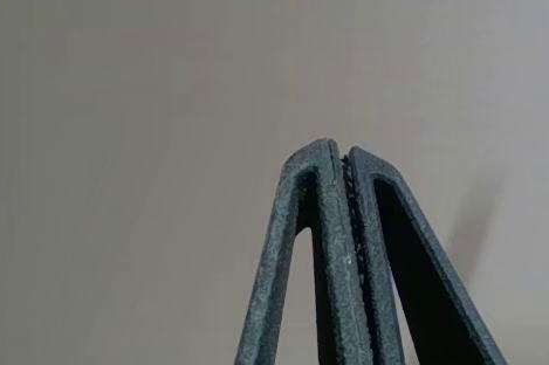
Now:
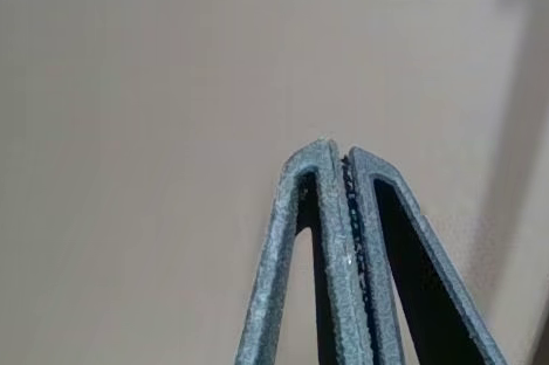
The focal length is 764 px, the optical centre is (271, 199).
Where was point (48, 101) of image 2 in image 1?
[267, 107]
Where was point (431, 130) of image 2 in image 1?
out of view
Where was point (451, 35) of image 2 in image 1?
out of view
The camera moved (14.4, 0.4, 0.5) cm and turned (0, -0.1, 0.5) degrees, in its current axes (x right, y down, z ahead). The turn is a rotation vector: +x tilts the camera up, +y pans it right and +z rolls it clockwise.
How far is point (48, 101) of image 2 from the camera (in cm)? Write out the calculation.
Match in image 1: (267, 107)
Lens distortion: small
With the camera's turn undone = (267, 107) rotated by (0, 0.1, -0.5) degrees = (268, 107)
Disparity in x = 268 − 48 = 220 px
Pixels from centre = 268 − 271 = -3 px
Depth = (focal length × move right − pixels from centre × move ahead) / disparity = (764 × 14.4 − (-3) × 0.5) / 220 = (11001.6 − (-1.5)) / 220 = 11003.1 / 220 = 50.0 cm
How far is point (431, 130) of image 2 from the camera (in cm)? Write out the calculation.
Match in image 1: out of view, so can't triangulate
Depth by eye ≈ 52.8 cm
